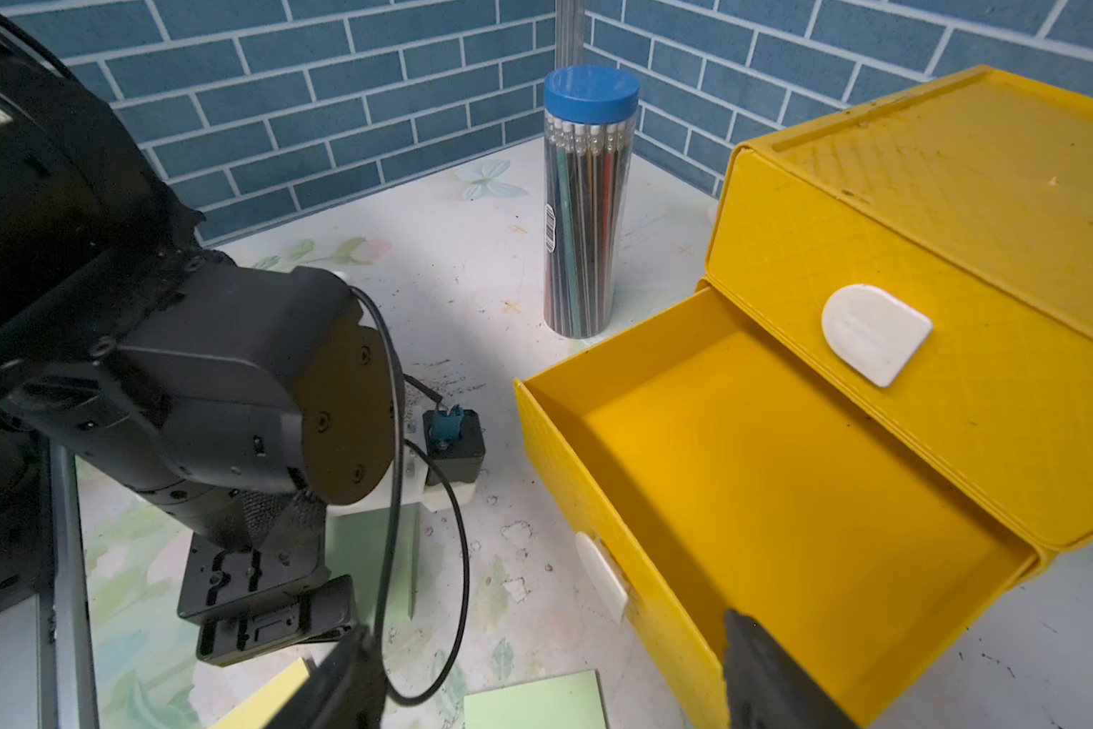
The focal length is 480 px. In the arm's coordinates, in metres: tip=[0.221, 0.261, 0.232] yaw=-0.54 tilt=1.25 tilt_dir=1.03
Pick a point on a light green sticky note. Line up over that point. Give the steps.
Light green sticky note: pixel (535, 727)
Where the gripper would land: below the image
Offset right in the image ≈ -0.009 m
Offset up in the image ≈ 0.025 m
Image right, in the arm's axes = (cos(yaw), sin(yaw)) = (cos(-0.54), sin(-0.54)) = (0.858, -0.514)
Image up, in the arm's axes = (-sin(yaw), cos(yaw)) = (0.514, 0.858)
Move = offset right × image right + offset up × image up = -0.009 × (0.858, -0.514) + 0.025 × (0.514, 0.858) = (0.005, 0.026) m
Target = tip + move = (0.221, 0.261) + (0.005, 0.026) = (0.226, 0.287) m
Length of the move = √(0.005² + 0.026²) = 0.026 m
Lined up already (within 0.02 m)? 0.026 ≥ 0.02, so no
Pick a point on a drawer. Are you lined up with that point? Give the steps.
Drawer: pixel (754, 501)
Where the gripper would land: below the image
Offset right in the image ≈ 0.115 m
Offset up in the image ≈ 0.112 m
Image right, in the arm's axes = (cos(yaw), sin(yaw)) = (cos(-0.54), sin(-0.54)) = (0.858, -0.514)
Image up, in the arm's axes = (-sin(yaw), cos(yaw)) = (0.514, 0.858)
Move = offset right × image right + offset up × image up = 0.115 × (0.858, -0.514) + 0.112 × (0.514, 0.858) = (0.156, 0.037) m
Target = tip + move = (0.221, 0.261) + (0.156, 0.037) = (0.377, 0.298) m
Length of the move = √(0.156² + 0.037²) = 0.160 m
Lined up (within 0.02 m)? 0.160 ≥ 0.02, so no
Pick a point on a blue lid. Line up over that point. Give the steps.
Blue lid: pixel (587, 93)
Where the gripper would land: below the image
Offset right in the image ≈ 0.023 m
Offset up in the image ≈ 0.323 m
Image right, in the arm's axes = (cos(yaw), sin(yaw)) = (cos(-0.54), sin(-0.54)) = (0.858, -0.514)
Image up, in the arm's axes = (-sin(yaw), cos(yaw)) = (0.514, 0.858)
Move = offset right × image right + offset up × image up = 0.023 × (0.858, -0.514) + 0.323 × (0.514, 0.858) = (0.186, 0.265) m
Target = tip + move = (0.221, 0.261) + (0.186, 0.265) = (0.407, 0.526) m
Length of the move = √(0.186² + 0.265²) = 0.324 m
Lined up already (within 0.02 m)? 0.324 ≥ 0.02, so no
